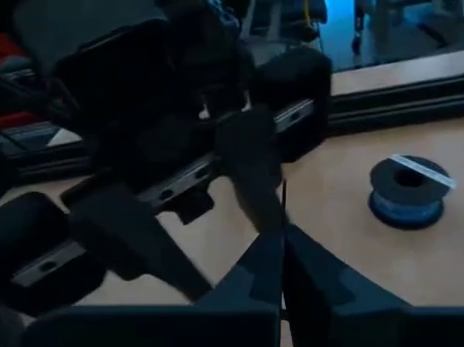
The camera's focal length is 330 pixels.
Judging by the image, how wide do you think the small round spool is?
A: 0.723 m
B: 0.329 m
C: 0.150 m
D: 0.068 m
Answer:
D
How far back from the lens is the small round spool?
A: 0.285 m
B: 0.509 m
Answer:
A
